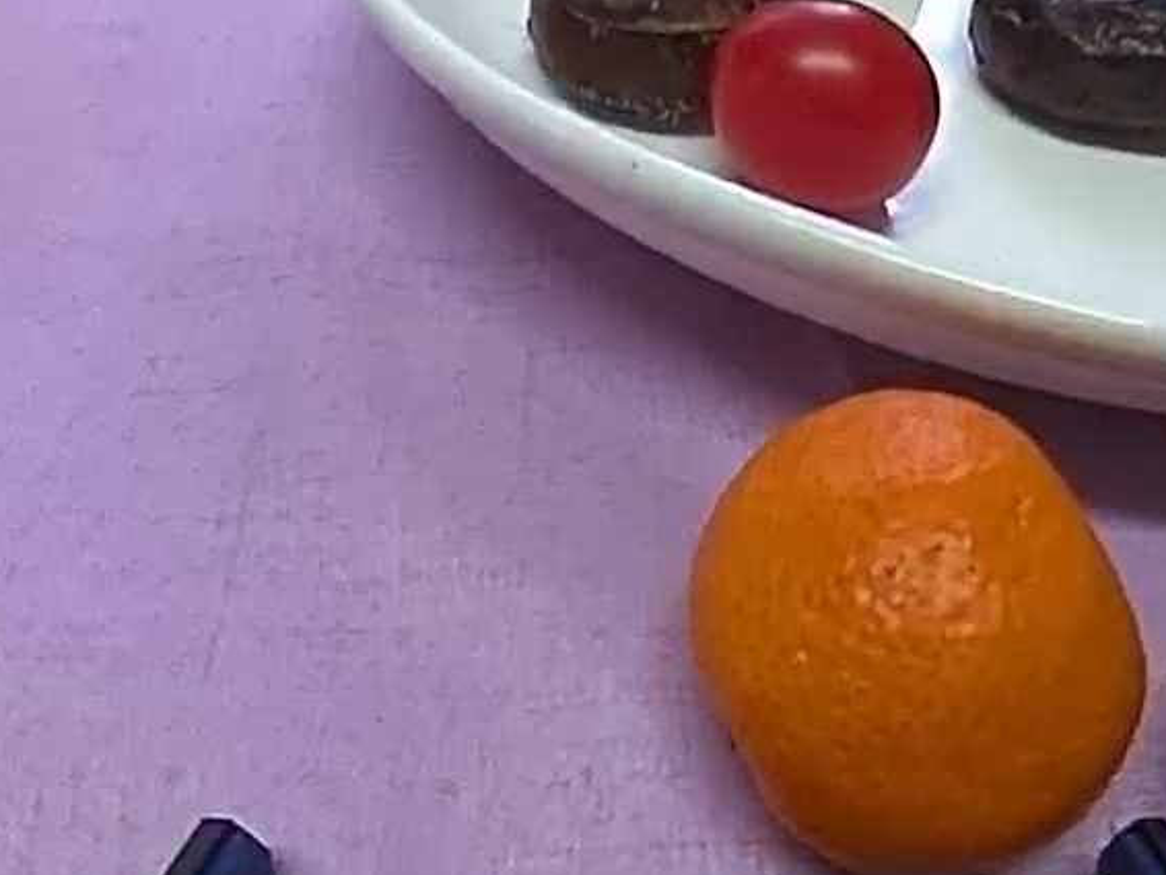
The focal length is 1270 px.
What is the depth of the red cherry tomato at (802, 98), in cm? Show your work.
True size ≈ 3.0 cm
Edges: (710, 75), (934, 131)
Size in pixels = sqrt((934 - 710)^2 + (131 - 75)^2) = 231 px
Depth = focal length * true size / size in pixels = 1270 * 3.0 / 231 = 16.5 cm
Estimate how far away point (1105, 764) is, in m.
0.106
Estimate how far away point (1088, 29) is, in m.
0.176
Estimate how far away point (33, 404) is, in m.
0.156
